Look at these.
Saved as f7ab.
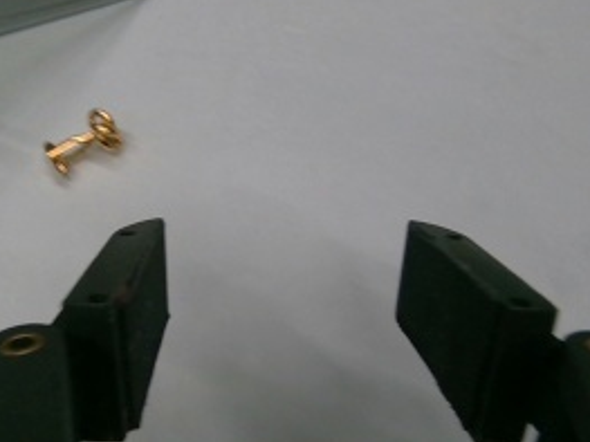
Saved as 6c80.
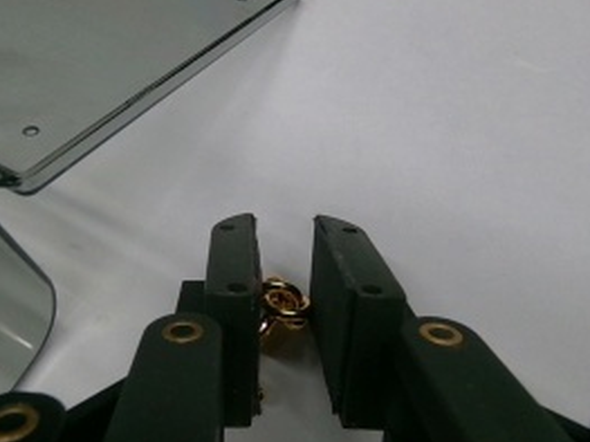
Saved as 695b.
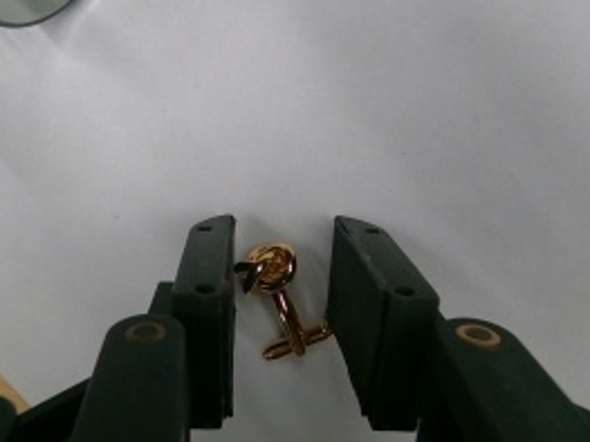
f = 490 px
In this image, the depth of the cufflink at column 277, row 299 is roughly 111 mm.
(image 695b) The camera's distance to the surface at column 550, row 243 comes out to 113 mm.
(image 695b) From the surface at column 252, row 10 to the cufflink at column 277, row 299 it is 64 mm.
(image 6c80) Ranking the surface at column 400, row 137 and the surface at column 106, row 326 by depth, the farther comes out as the surface at column 400, row 137.
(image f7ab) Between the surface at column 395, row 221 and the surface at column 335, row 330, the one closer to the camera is the surface at column 335, row 330.
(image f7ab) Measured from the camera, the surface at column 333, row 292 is 136 mm away.
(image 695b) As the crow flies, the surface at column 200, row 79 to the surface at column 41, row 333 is 72 mm.
